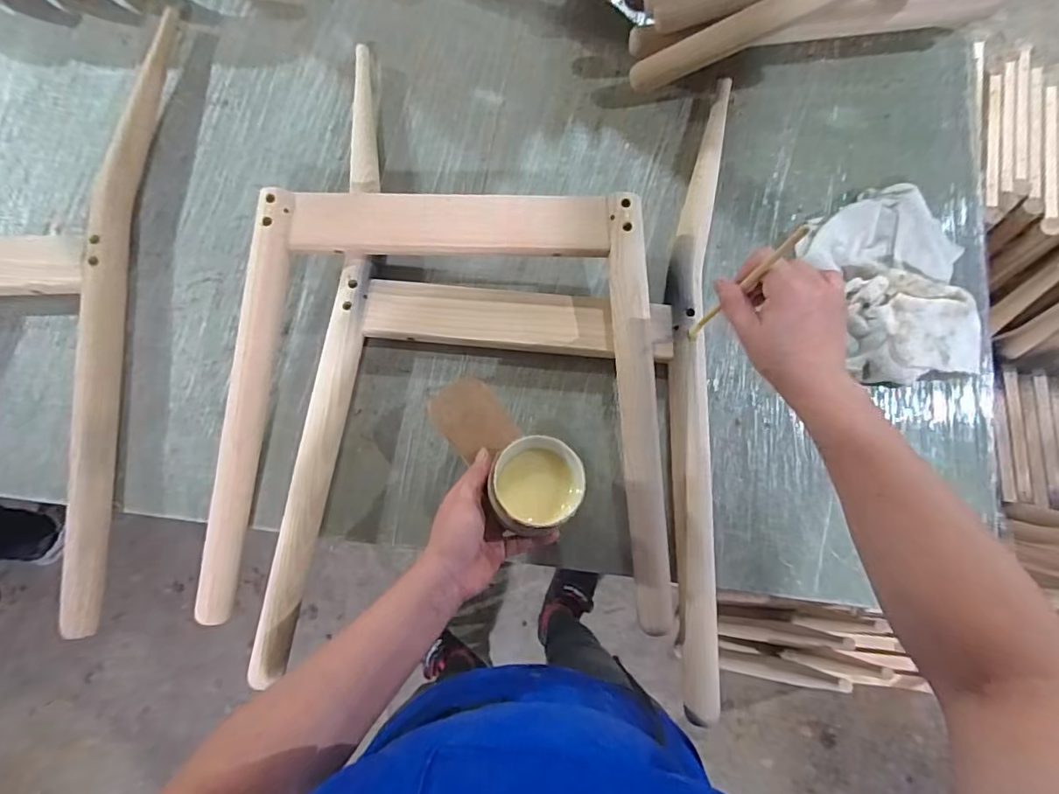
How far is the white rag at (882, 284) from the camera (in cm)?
56.7
